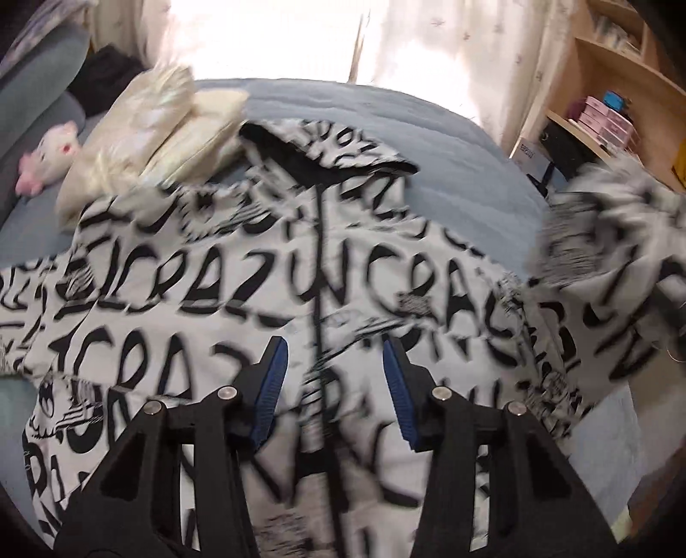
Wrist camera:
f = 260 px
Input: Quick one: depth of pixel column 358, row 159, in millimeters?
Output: From where the picture was taken, pixel column 358, row 159 is about 496 mm away.
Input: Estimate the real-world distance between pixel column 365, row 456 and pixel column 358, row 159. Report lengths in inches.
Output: The actual distance between pixel column 365, row 456 and pixel column 358, row 159 is close to 19.6 in.
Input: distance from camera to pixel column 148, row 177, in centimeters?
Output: From the viewpoint of this photo, pixel column 148, row 177 is 27.9 cm away.
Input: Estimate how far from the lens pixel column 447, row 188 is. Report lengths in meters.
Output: The camera is separated from pixel column 447, row 188 by 0.523 m.
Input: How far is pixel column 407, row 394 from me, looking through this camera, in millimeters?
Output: Along the camera's viewing axis, pixel column 407, row 394 is 80 mm out.
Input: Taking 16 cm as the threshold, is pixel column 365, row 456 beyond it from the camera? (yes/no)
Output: yes
